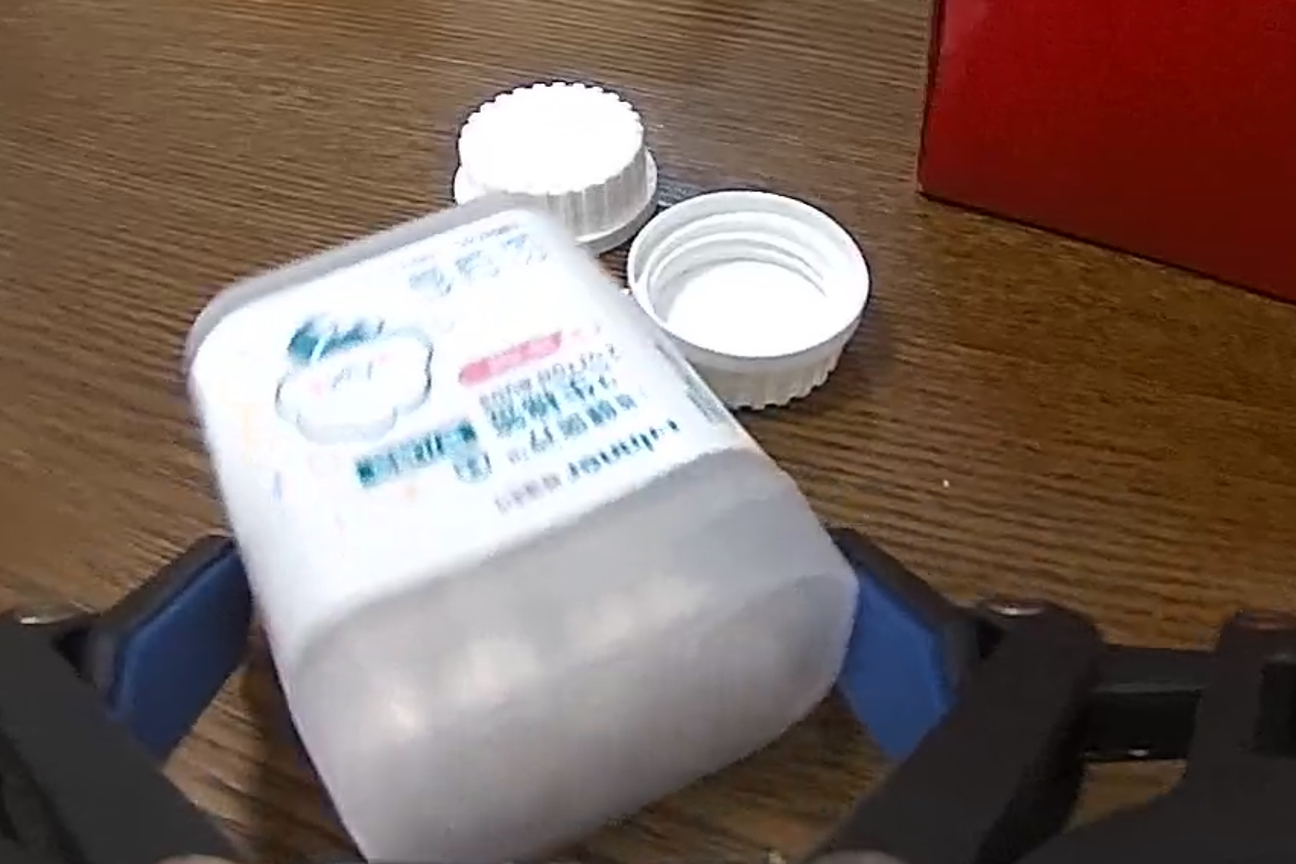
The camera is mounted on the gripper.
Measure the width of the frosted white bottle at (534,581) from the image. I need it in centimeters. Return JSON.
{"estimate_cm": 5.7}
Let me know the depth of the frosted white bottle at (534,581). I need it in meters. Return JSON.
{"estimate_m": 0.112}
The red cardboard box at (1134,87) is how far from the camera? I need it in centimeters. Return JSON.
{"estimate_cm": 18.5}
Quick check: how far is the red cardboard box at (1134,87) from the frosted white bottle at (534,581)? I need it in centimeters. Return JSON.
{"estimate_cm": 14.7}
